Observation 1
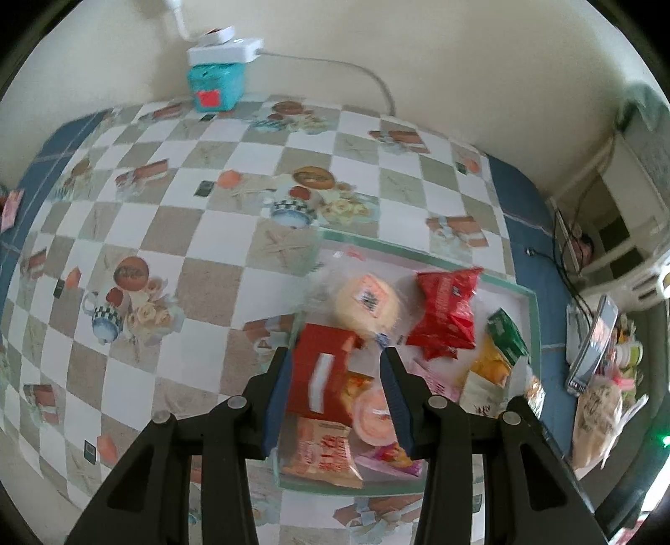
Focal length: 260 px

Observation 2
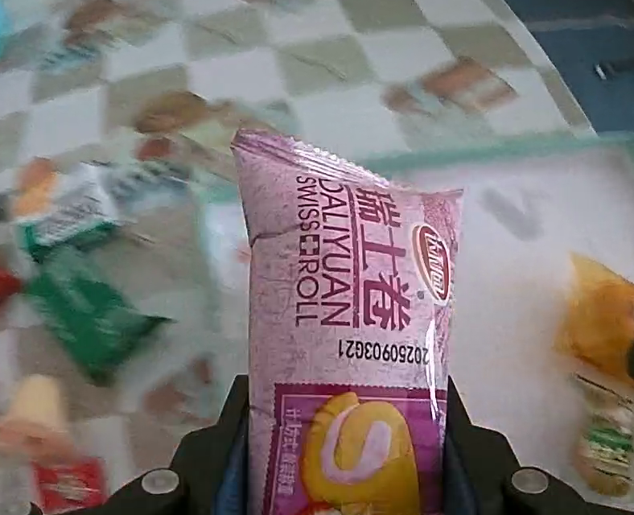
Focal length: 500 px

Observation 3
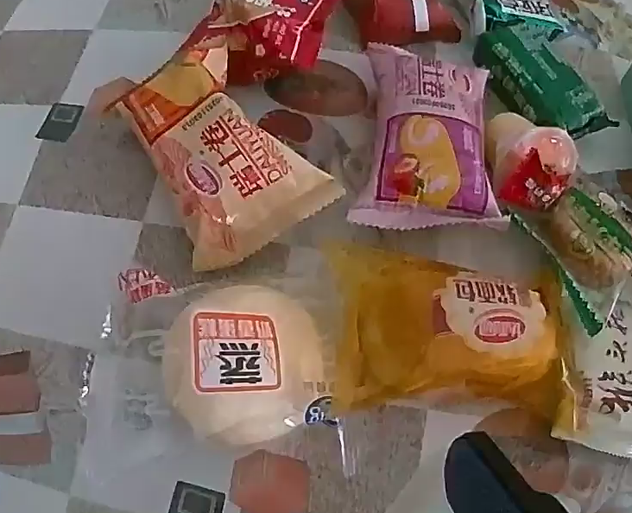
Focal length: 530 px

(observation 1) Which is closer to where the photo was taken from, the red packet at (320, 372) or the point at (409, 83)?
The red packet at (320, 372).
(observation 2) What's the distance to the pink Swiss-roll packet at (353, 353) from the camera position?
9.8 cm.
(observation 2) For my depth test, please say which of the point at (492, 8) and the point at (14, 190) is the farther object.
The point at (492, 8).
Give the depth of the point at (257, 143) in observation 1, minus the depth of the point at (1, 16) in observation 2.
-6.4 cm.
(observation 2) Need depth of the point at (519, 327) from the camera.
25.8 cm.
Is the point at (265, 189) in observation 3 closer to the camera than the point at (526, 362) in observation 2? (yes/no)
Yes.
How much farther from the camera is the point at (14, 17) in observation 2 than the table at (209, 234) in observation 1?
14.8 cm.
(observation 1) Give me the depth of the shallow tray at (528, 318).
27.3 cm.
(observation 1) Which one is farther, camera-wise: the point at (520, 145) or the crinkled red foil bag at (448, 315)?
The point at (520, 145).
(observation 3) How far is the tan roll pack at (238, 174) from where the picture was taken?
20.5 cm.
